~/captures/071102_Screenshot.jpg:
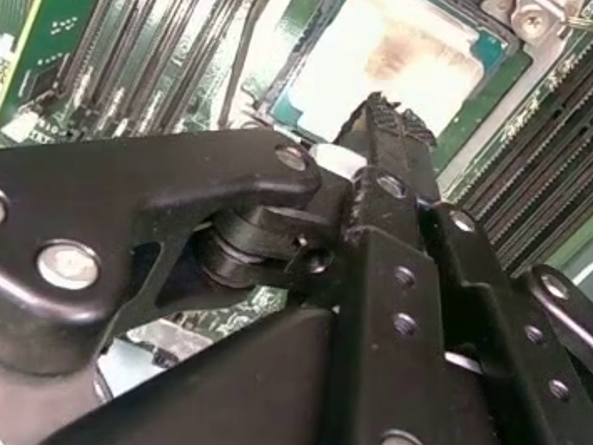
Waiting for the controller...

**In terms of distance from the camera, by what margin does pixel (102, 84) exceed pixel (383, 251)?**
about 95 mm

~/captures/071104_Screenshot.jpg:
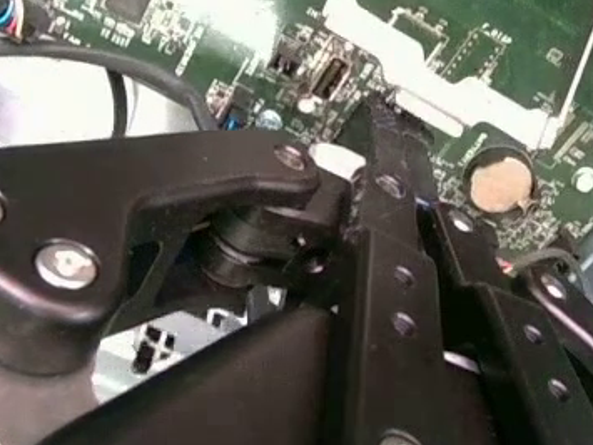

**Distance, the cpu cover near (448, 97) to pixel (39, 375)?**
about 103 mm

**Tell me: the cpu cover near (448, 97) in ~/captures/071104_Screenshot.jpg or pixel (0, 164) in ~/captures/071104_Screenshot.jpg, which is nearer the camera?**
pixel (0, 164) in ~/captures/071104_Screenshot.jpg

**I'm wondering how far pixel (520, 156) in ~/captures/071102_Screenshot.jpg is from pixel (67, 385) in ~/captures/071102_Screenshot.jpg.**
about 158 mm

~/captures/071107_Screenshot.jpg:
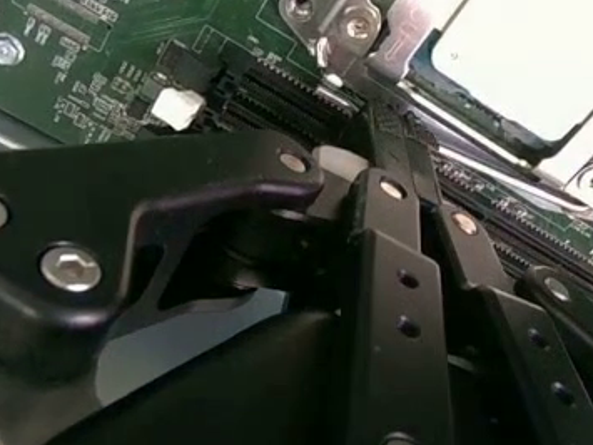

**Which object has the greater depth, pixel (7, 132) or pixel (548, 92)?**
pixel (7, 132)

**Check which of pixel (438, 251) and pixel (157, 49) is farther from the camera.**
pixel (157, 49)

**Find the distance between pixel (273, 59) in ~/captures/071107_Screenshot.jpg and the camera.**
about 152 mm

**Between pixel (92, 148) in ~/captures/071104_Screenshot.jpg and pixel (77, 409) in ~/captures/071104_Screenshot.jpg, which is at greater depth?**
pixel (92, 148) in ~/captures/071104_Screenshot.jpg

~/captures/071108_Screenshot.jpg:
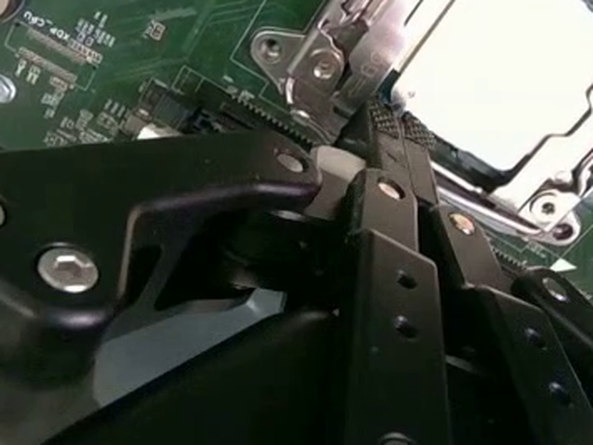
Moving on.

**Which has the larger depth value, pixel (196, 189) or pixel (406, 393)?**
pixel (196, 189)

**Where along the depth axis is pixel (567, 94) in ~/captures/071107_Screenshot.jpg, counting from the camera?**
about 142 mm

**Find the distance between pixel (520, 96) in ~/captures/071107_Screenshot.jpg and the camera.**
about 143 mm

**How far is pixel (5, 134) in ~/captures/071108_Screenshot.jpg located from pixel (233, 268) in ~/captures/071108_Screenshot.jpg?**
about 98 mm

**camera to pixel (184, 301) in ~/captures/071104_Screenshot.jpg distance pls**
about 106 mm

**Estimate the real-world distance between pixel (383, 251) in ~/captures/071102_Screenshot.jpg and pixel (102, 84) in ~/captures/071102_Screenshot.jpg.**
about 125 mm

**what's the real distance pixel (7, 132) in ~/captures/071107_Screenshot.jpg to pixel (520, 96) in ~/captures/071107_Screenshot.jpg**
about 122 mm

